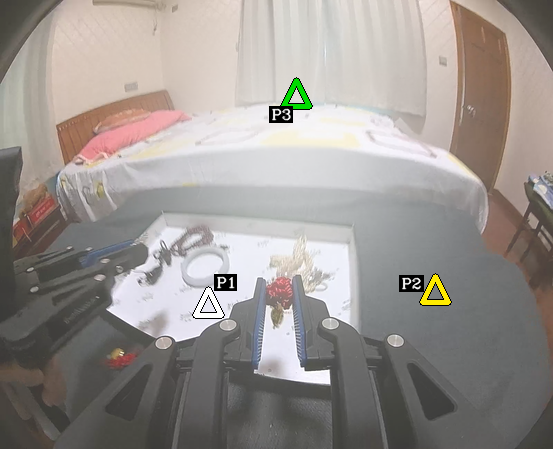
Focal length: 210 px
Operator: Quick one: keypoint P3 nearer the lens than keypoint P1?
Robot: no
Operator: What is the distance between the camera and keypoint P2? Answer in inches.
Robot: 8.6
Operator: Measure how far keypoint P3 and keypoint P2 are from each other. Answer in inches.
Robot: 69.0
